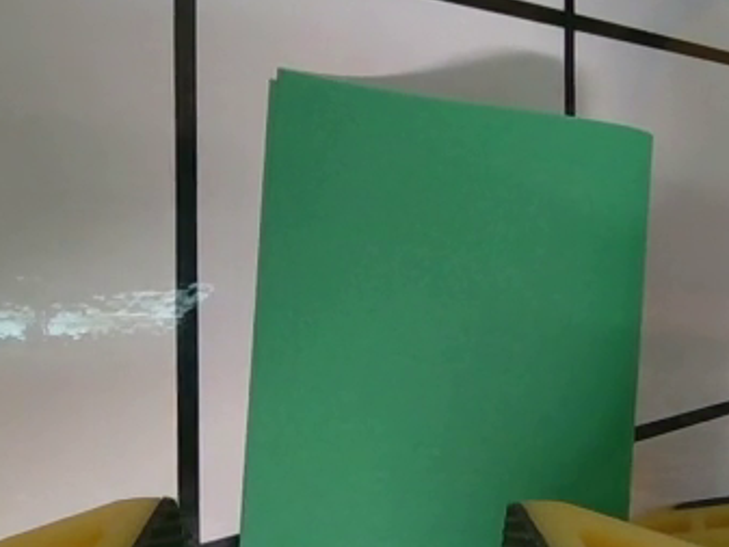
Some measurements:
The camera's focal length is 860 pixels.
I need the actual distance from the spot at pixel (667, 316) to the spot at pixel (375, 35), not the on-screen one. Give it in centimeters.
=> 11.8 centimeters
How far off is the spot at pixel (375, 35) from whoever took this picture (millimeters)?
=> 159 millimeters
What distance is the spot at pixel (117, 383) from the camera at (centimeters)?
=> 12.9 centimeters
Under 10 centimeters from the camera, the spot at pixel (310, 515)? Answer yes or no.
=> No
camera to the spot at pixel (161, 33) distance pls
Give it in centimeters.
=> 13.1 centimeters
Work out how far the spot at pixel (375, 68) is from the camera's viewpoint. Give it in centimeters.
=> 15.9 centimeters
